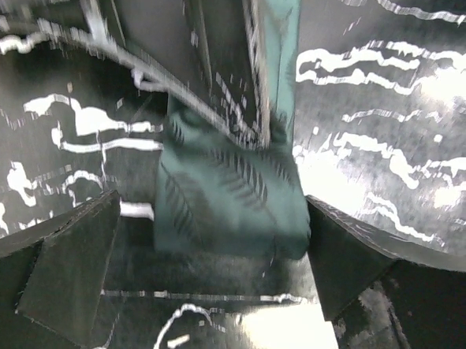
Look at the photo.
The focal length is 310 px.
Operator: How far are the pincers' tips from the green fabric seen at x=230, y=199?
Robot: Approximately 1.1 inches.
